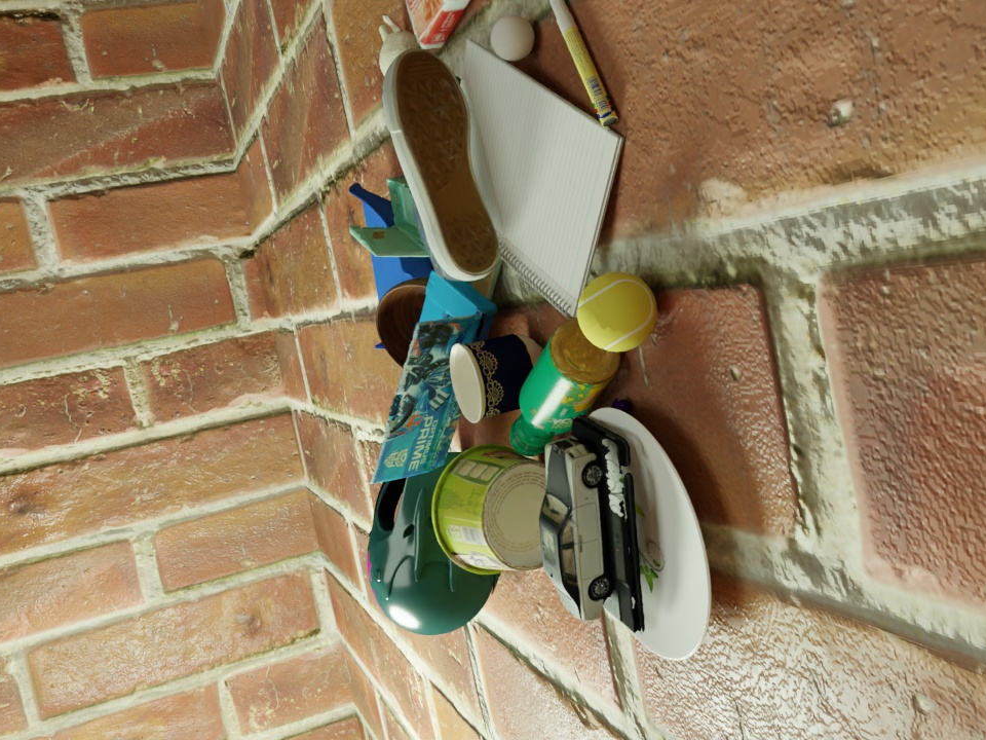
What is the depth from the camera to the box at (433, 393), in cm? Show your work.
Edge pixels: (465, 282), (403, 478)
True size across the line of sight ≈ 23.7 cm
Size in pixels = √((465 − 403)² + (478 − 282)²) = 206 px
Focal length ≈ 940 px
Depth = focal length × true size / size in pixels = 940 × 23.7 / 206 = 108.1 cm
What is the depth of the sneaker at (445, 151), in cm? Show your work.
Edge pixels: (411, 49), (468, 281)
True size across the line of sight ≈ 23.8 cm
Size in pixels = √((468 − 411)² + (281 − 49)²) = 239 px
Depth = focal length × true size / size in pixels = 940 × 23.8 / 239 = 93.6 cm
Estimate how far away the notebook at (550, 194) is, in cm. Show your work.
Edge pixels: (467, 42), (572, 315)
True size across the line of sight ≈ 27.8 cm
Size in pixels = √((572 − 467)² + (315 − 42)²) = 292 px
Depth = focal length × true size / size in pixels = 940 × 27.8 / 292 = 89.5 cm
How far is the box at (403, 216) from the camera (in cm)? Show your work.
Edge pixels: (349, 228), (420, 227)
True size across the line of sight ≈ 8.5 cm
Size in pixels = √((420 − 349)² + (228 − 227)²) = 71 px
Depth = focal length × true size / size in pixels = 940 × 8.5 / 71 = 112.5 cm
